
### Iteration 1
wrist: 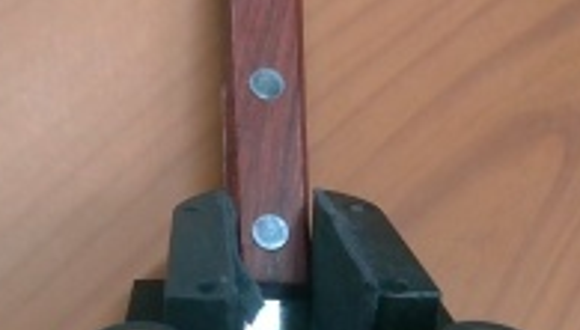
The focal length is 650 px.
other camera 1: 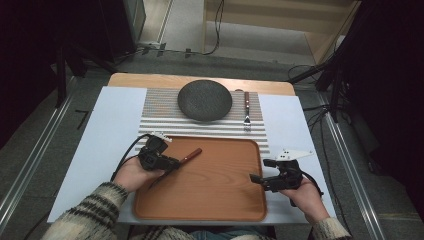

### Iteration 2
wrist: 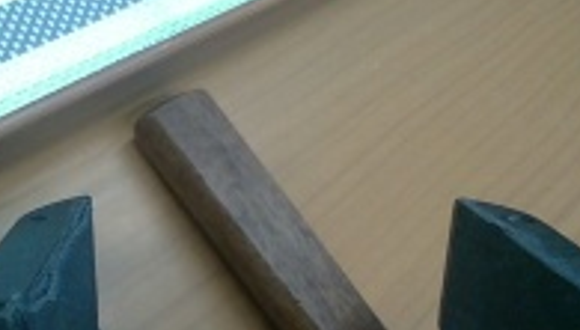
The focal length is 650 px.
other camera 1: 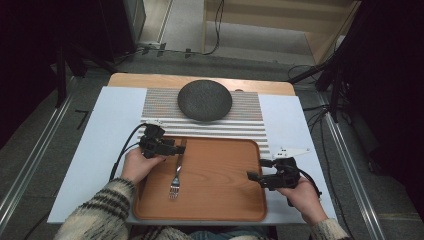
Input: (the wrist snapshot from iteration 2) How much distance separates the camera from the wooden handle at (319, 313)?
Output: 0.113 metres
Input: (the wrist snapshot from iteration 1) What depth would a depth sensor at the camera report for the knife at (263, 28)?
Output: 0.115 metres
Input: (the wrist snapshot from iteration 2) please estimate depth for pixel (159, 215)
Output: 0.117 metres
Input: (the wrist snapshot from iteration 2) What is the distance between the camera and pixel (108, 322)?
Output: 0.103 metres
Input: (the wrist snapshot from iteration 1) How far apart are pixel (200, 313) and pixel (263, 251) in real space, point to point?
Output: 0.026 metres
